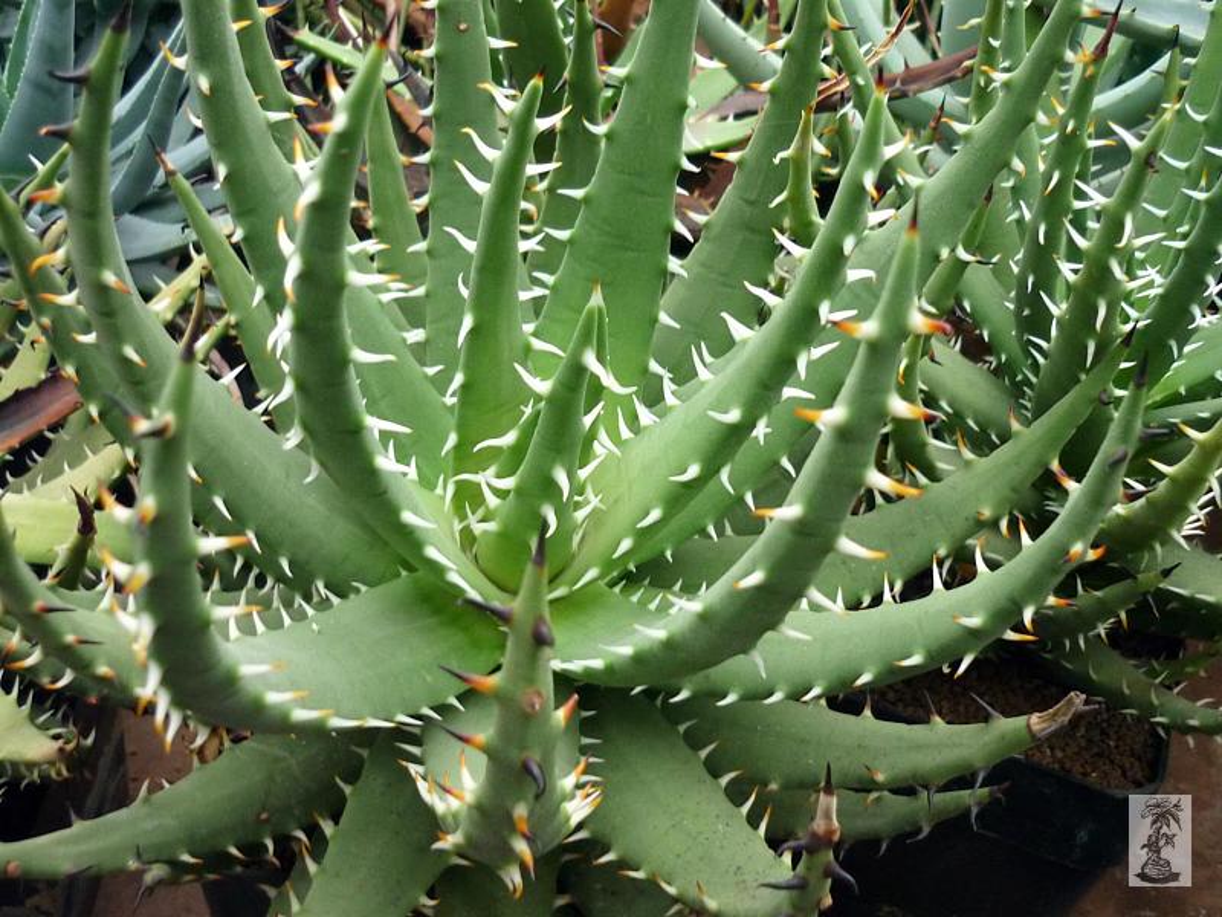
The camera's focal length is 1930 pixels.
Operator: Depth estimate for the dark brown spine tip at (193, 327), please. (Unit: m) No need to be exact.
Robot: 0.68 m
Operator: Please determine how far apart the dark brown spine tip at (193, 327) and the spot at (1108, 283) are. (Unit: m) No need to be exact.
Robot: 0.48 m
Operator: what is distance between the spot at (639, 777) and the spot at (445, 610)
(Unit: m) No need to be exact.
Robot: 0.11 m
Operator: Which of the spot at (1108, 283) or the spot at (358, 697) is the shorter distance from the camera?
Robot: the spot at (358, 697)
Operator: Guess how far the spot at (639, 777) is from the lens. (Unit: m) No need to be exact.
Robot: 0.85 m
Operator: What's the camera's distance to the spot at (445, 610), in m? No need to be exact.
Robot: 0.85 m
